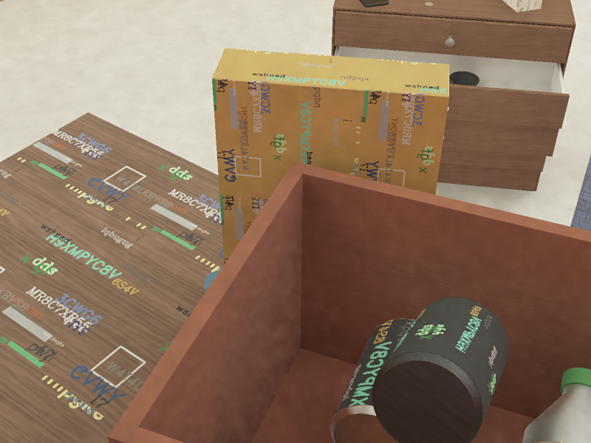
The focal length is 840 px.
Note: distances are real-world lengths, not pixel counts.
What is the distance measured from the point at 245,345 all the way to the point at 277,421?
13.7cm

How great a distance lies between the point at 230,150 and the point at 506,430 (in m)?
0.356

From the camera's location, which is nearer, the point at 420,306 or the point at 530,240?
the point at 530,240

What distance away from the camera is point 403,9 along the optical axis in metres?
2.161

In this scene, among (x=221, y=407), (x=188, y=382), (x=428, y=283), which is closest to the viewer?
(x=188, y=382)

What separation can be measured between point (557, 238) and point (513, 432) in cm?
21.5

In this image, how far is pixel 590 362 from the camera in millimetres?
706

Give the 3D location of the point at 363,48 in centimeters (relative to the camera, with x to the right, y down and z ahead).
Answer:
(18.4, -47.3, 228.7)

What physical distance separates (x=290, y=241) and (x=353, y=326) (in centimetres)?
12.6

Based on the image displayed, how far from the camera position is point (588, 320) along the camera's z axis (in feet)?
2.231

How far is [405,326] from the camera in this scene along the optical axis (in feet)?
2.250

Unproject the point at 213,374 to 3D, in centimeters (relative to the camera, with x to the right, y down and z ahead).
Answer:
(-5.9, 11.1, 60.9)

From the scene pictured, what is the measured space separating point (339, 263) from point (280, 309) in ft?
0.220

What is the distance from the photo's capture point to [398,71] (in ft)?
2.314

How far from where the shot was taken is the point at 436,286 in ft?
2.359

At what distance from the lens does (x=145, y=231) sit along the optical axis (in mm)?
978

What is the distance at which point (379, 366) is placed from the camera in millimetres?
652

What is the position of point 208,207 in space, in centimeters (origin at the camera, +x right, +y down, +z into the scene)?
(-10.5, -1.7, 101.3)

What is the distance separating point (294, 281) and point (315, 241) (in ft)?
0.142

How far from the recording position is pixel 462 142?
2213 millimetres

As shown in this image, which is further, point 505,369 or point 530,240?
point 505,369

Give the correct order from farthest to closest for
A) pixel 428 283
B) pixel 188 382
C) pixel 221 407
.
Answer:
1. pixel 428 283
2. pixel 221 407
3. pixel 188 382

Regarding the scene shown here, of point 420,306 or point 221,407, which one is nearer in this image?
point 221,407
